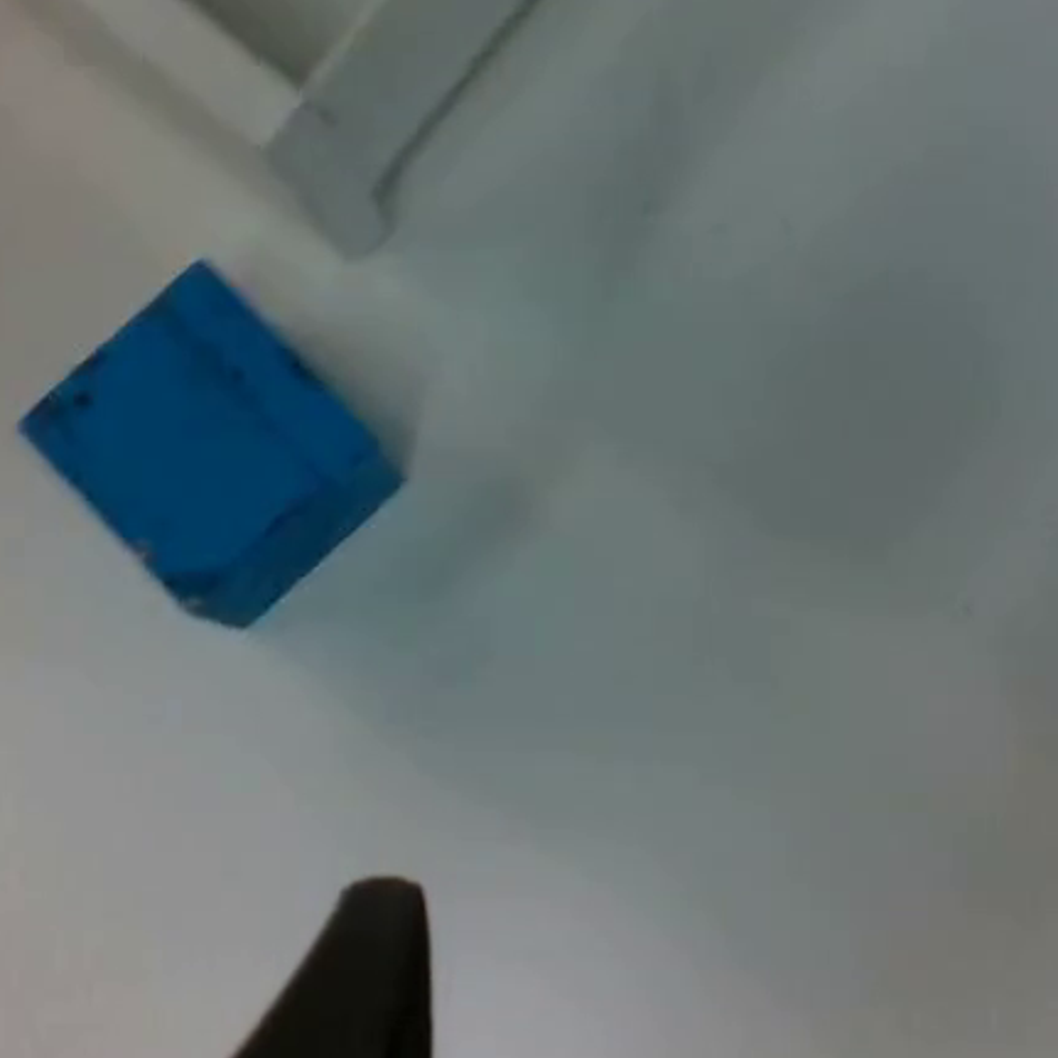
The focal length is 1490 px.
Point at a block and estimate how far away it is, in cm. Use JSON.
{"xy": [197, 438], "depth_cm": 28.3}
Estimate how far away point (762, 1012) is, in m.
0.313
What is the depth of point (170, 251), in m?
0.341
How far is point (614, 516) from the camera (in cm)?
32.9
